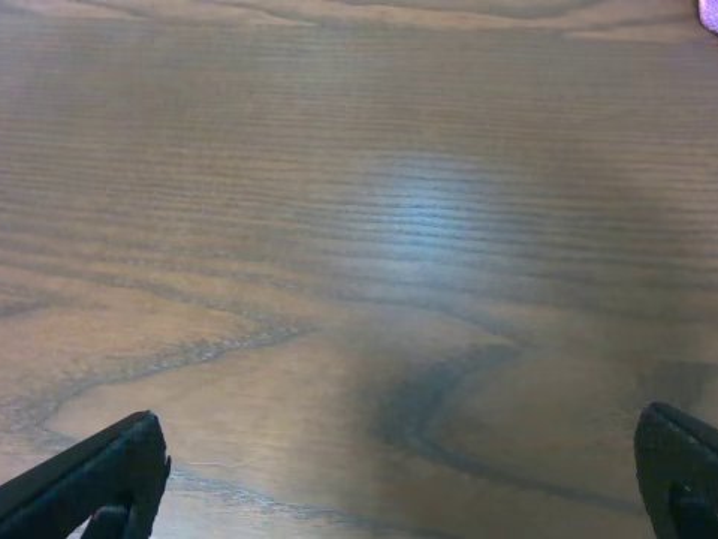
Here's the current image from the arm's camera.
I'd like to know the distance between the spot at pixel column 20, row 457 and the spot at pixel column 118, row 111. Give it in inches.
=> 6.6 inches
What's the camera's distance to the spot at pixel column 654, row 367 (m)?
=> 0.174 metres
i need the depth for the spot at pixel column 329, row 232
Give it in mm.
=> 213 millimetres
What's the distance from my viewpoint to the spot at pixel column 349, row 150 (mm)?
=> 233 millimetres
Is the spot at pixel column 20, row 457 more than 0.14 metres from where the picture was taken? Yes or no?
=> Yes
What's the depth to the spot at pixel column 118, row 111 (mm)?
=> 257 millimetres
